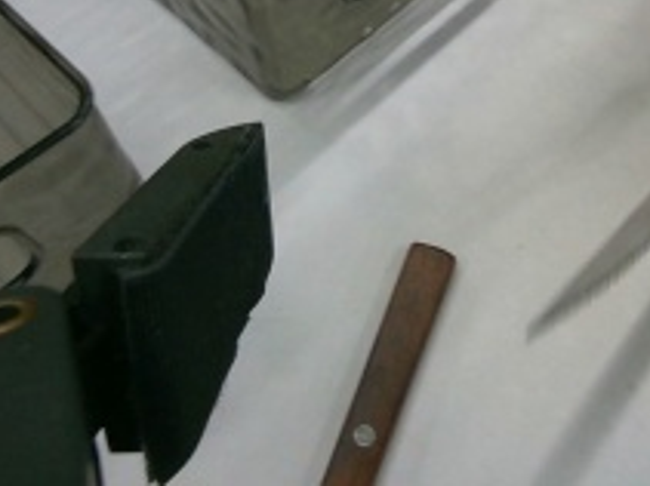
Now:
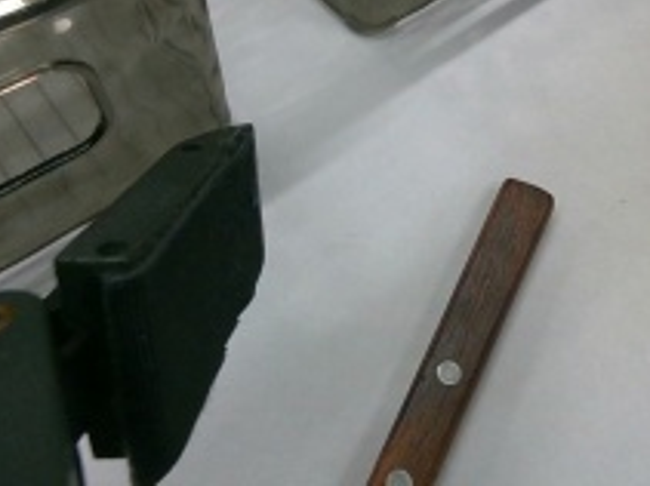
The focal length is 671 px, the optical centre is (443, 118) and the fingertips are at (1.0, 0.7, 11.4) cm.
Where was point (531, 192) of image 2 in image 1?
[434, 254]
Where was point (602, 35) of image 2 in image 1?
[505, 74]
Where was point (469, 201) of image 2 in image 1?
[380, 265]
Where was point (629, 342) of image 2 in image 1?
[523, 383]
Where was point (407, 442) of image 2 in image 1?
out of view
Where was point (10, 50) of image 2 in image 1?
out of view
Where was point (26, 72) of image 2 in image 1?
out of view
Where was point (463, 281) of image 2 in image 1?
[375, 349]
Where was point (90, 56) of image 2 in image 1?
[17, 217]
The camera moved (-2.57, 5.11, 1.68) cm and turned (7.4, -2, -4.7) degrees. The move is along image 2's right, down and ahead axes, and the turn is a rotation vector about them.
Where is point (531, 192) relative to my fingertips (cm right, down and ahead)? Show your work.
Match in image 1: (434, 254)
Lens distortion: small
With the camera's turn undone = (434, 254) rotated by (-7.4, 2, 4.7) degrees = (442, 347)
Shift in y = 347 - 192 = 155 px
Pixels from centre = 347 - 118 = 229 px
Depth = (focal length × move down - pixels from centre × move ahead) / shift = (671 × 5.11 - 229 × 1.68) / 155 = (3428.81 - 384.72) / 155 = 3044.09 / 155 = 19.6 cm
Right of the camera = (x - centre x) × depth / focal length = (531 - 443) × 19.6 / 671 = 2.6 cm
Down from the camera = (y - centre y) × depth / focal length = (192 - 118) × 19.6 / 671 = 2.2 cm
From the fingertips = (right, down, depth) - fingertips = (2.6, 2.2, 19.6) - (1.0, 0.7, 11.4) = (1.6, 1.5, 8.2) cm
Between the fingers? no
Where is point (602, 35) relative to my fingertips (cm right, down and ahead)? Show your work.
Match in image 1: (505, 74)
Lens distortion: small
With the camera's turn undone = (505, 74) rotated by (-7.4, 2, 4.7) degrees = (529, 167)
Shift in y = 167 - 35 = 132 px
Pixels from centre = 167 - 118 = 49 px
Depth = (focal length × move down - pixels from centre × move ahead) / shift = (671 × 5.11 - 49 × 1.68) / 132 = (3428.81 - 82.32) / 132 = 3346.49 / 132 = 25.4 cm
Right of the camera = (x - centre x) × depth / focal length = (602 - 443) × 25.4 / 671 = 6.0 cm
Down from the camera = (y - centre y) × depth / focal length = (35 - 118) × 25.4 / 671 = -3.1 cm
From the fingertips = (right, down, depth) - fingertips = (6.0, -3.1, 25.4) - (1.0, 0.7, 11.4) = (5.0, -3.8, 14.0) cm
Between the fingers? no
